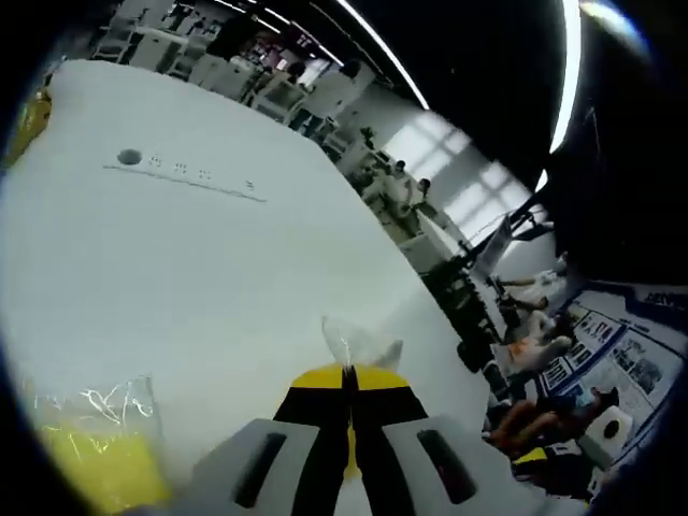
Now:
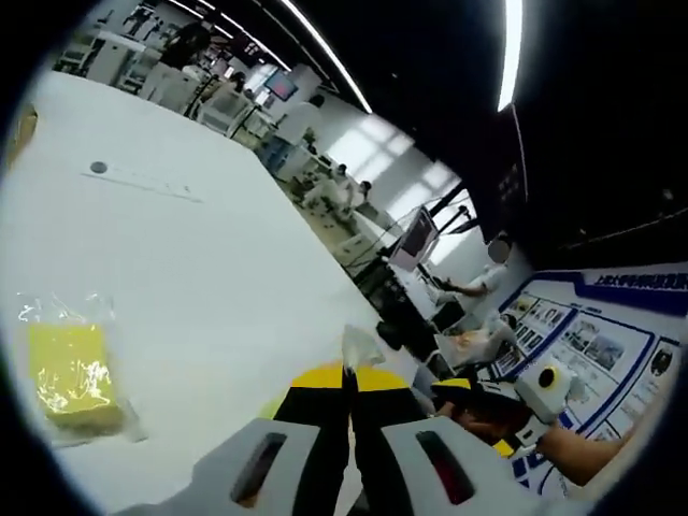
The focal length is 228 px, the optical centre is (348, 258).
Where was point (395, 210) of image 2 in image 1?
[453, 209]
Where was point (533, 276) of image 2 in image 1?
[586, 286]
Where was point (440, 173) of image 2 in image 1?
[498, 174]
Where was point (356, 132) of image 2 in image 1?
[412, 128]
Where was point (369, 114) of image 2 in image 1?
[425, 110]
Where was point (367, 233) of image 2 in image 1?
[429, 234]
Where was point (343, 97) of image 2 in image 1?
[398, 92]
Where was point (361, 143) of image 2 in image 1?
[418, 139]
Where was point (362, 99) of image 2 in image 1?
[419, 94]
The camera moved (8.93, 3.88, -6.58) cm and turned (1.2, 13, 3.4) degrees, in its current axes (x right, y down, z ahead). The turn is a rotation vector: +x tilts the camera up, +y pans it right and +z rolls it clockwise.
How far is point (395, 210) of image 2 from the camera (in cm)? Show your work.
Same point in image 1: (453, 209)
Lens distortion: too large to triangulate
Depth ≈ 476.2 cm
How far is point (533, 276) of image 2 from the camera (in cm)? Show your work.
Same point in image 1: (586, 286)
Lens distortion: too large to triangulate
Depth ≈ 326.9 cm
